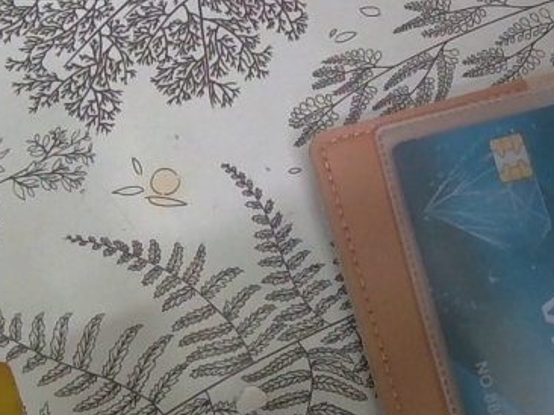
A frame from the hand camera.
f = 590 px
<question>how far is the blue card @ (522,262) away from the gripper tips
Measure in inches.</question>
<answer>2.7</answer>
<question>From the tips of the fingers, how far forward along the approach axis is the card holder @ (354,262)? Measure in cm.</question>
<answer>5.2</answer>
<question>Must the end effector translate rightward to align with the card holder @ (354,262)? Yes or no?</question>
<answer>yes</answer>
